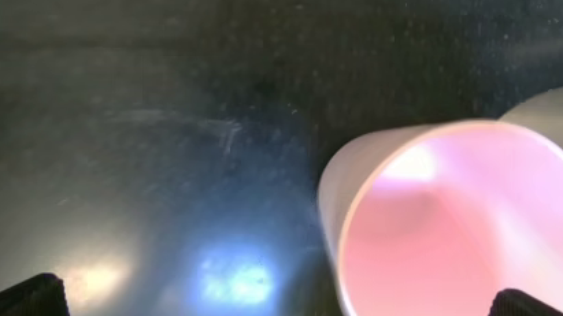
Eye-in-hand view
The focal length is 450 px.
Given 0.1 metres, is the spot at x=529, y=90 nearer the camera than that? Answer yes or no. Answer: No
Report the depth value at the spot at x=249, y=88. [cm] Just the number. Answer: 20.1
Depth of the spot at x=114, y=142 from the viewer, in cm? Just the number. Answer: 19.3
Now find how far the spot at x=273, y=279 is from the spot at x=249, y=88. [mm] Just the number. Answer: 91
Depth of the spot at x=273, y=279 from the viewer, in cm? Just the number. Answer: 21.0
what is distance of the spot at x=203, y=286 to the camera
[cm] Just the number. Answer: 20.5
